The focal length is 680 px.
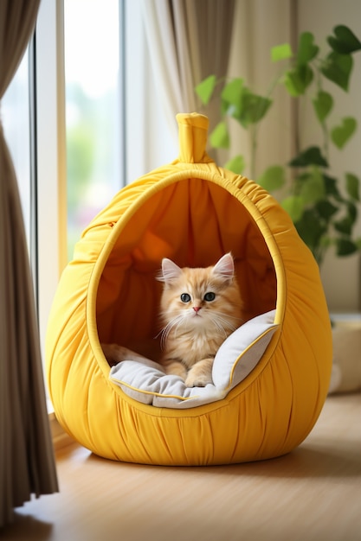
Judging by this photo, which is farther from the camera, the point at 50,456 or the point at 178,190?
the point at 178,190

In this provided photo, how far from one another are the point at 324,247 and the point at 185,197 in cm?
126

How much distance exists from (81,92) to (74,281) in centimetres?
141

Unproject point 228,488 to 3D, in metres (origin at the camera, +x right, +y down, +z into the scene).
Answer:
(0.14, 0.64, 2.00)

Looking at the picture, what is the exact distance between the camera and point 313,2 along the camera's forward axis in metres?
4.37

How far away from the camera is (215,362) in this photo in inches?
86.5

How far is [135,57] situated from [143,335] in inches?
66.8

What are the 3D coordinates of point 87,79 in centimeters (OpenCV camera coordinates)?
(-47, -95, 341)

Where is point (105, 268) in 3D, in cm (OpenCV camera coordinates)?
(-28, -1, 258)

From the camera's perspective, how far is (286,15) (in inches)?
170

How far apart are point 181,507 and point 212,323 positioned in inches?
27.2

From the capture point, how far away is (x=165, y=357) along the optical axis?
246 centimetres

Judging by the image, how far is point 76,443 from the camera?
101 inches

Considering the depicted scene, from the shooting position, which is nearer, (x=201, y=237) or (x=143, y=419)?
(x=143, y=419)

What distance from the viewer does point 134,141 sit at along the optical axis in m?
3.71

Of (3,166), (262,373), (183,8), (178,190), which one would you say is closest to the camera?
(3,166)

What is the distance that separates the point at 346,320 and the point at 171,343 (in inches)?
60.3

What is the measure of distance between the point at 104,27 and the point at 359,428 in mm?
2335

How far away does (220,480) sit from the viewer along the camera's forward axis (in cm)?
207

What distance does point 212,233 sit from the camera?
2709 mm

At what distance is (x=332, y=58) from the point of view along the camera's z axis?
3.34 m

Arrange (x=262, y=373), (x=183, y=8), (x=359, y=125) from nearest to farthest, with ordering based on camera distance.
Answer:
1. (x=262, y=373)
2. (x=183, y=8)
3. (x=359, y=125)

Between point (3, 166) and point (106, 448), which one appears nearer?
point (3, 166)
